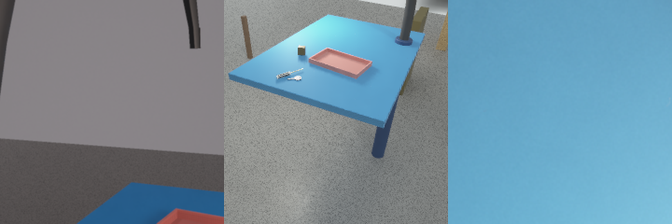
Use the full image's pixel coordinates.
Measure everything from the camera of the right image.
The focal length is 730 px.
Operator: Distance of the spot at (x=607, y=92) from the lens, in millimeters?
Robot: 443
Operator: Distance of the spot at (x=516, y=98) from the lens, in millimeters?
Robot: 452
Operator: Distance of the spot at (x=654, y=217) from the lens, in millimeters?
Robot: 475
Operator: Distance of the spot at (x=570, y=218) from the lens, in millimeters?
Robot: 483
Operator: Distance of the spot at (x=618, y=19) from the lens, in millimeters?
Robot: 423
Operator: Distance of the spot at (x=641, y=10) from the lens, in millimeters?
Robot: 419
